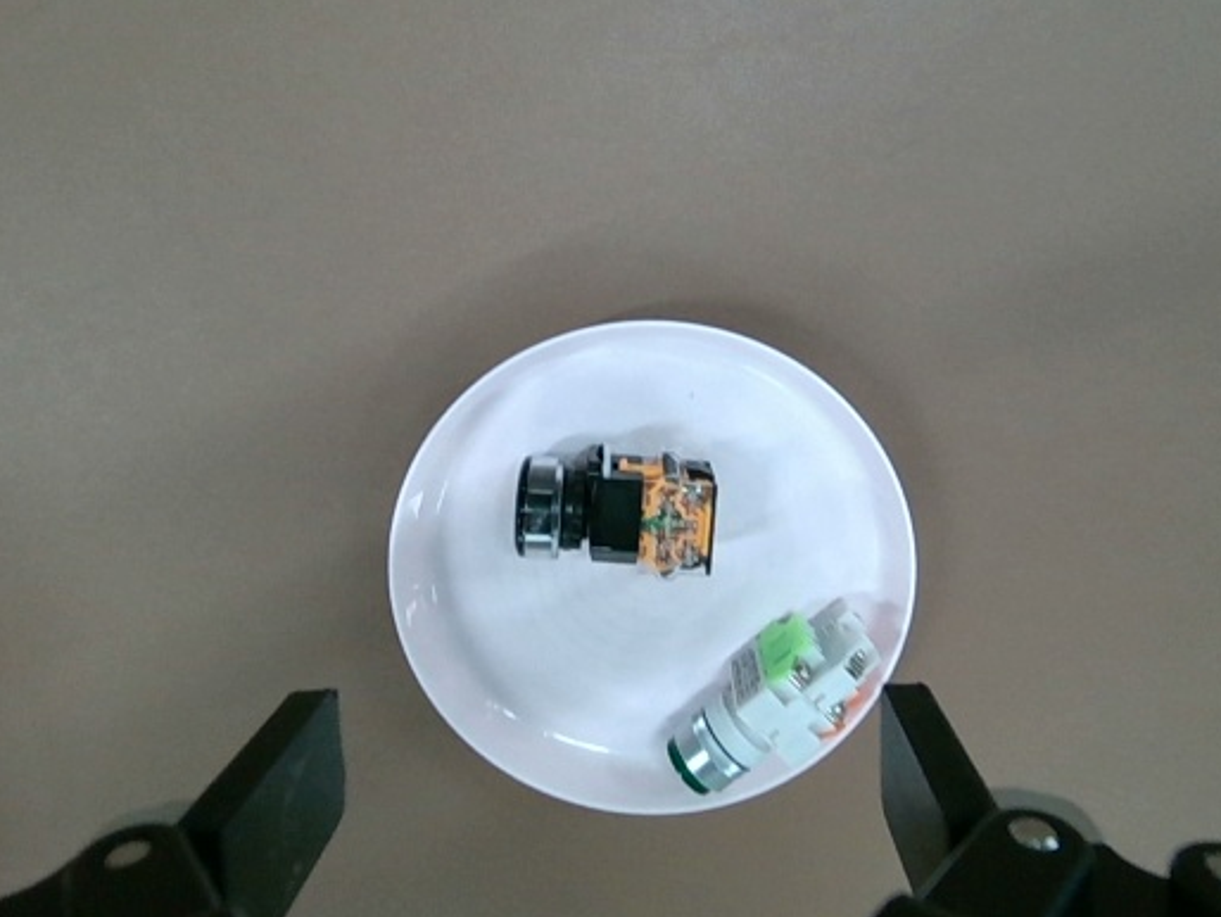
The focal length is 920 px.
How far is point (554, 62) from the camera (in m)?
0.305
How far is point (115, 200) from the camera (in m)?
0.314
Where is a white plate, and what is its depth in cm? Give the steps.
Pixel: (561, 663)
Opposite edges: (481, 754), (816, 375)
Apparent size = sqrt((816 - 481)^2 + (754 - 375)^2) = 506 px
Actual size: about 18.4 cm
Distance = focal length * actual size / apparent size = 920 * 18.4 / 506 = 33.5 cm
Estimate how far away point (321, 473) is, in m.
0.333
